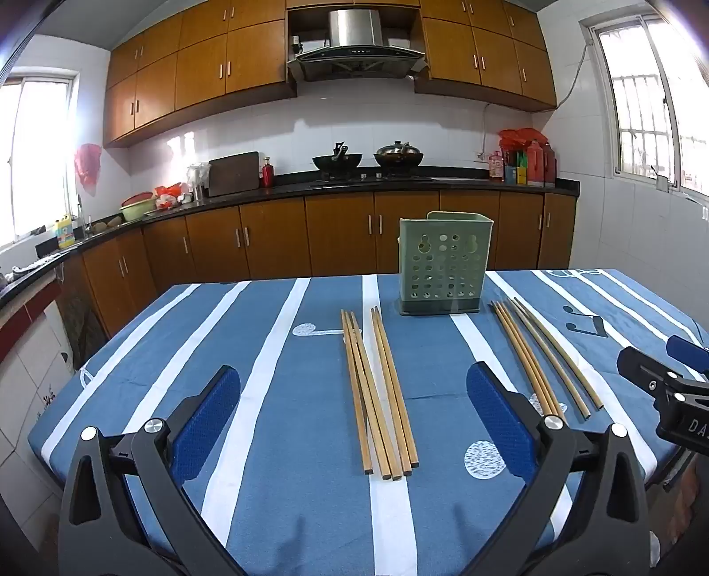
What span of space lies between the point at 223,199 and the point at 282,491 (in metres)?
1.633

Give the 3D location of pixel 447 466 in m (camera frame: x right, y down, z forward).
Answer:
(0.075, 0.141, 0.175)

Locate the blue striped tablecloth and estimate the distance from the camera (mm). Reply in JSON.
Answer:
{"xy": [275, 399], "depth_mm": 256}

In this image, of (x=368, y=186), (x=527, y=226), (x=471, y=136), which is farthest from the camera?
(x=471, y=136)

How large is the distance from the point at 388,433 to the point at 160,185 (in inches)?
98.21

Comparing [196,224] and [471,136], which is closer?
[196,224]

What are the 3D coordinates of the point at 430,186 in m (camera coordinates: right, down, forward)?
(0.430, -0.567, 1.414)

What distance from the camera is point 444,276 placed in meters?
0.374

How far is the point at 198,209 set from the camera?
137.6cm

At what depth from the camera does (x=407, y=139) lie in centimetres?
179.5

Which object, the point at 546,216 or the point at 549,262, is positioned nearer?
the point at 546,216

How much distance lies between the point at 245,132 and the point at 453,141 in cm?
159.0

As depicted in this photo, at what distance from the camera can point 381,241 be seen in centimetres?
152.8

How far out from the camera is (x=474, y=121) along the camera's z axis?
5.689 ft

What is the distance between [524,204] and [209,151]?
2.301m

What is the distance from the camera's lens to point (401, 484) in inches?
6.52

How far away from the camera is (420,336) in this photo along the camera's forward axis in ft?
1.148

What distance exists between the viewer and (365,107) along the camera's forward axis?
5.540 ft
